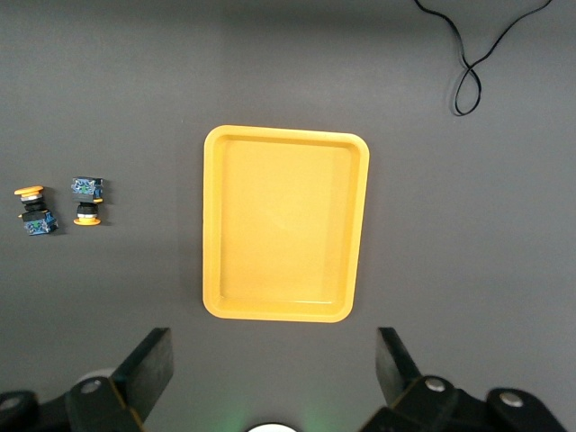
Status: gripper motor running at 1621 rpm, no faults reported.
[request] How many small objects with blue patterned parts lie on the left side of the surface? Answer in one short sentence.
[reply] There are two of them.
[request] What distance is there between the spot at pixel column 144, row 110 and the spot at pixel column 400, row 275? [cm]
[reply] 52.7cm
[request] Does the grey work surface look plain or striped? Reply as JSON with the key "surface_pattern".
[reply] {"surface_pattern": "plain"}
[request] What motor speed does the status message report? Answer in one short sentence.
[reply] The gripper motor is running at 1621 rpm.
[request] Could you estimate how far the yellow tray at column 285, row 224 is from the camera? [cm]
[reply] 61.0cm
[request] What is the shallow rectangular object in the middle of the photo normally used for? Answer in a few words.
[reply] holding or carrying items
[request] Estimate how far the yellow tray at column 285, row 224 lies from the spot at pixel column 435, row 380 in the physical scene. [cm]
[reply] 50.7cm
